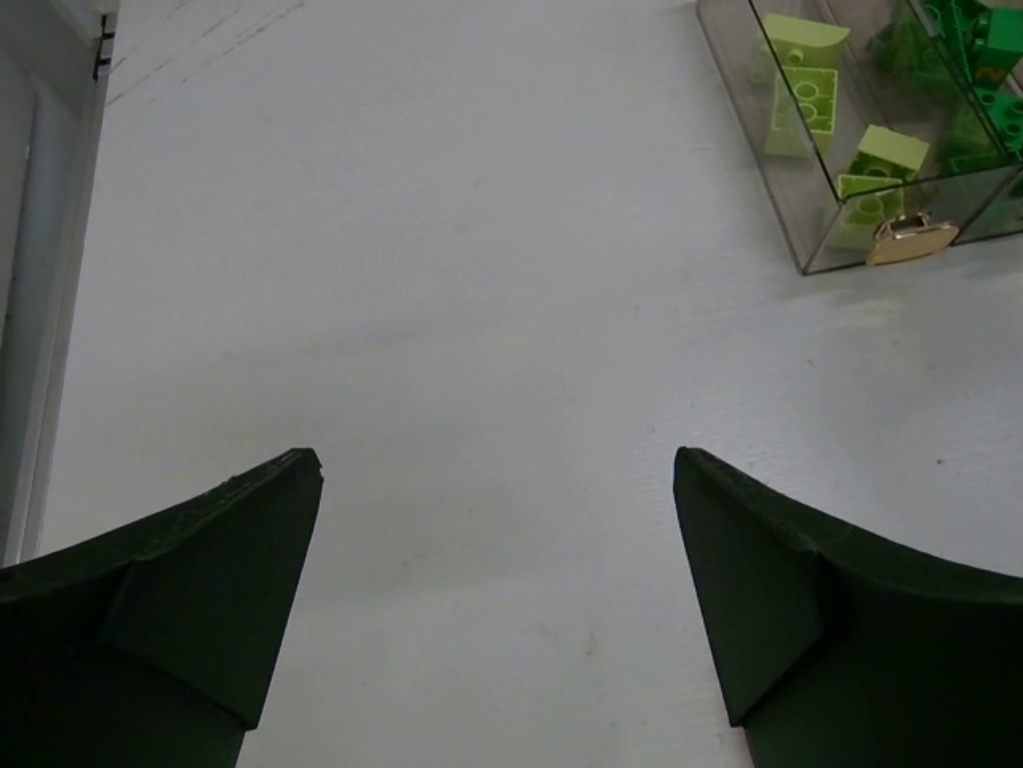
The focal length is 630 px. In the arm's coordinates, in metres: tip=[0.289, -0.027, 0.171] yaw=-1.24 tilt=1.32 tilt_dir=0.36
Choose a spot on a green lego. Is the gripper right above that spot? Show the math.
Green lego: pixel (886, 152)
Where the gripper would land: (545, 567)
Error right in the picture ≈ 0.186 m
Error up in the picture ≈ 0.198 m
Picture right, in the arm's axes = (cos(yaw), sin(yaw)) = (cos(-1.24), sin(-1.24)) = (0.325, -0.946)
Picture up, in the arm's axes = (-sin(yaw), cos(yaw)) = (0.946, 0.325)
Move = error right × picture right + error up × picture up = 0.186 × (0.325, -0.946) + 0.198 × (0.946, 0.325) = (0.248, -0.112) m
New position = tip + move = (0.289, -0.027) + (0.248, -0.112) = (0.537, -0.139) m
Distance to move = √(0.248² + (-0.112)²) = 0.272 m
Lined up (within 0.02 m)? 0.272 ≥ 0.02, so no
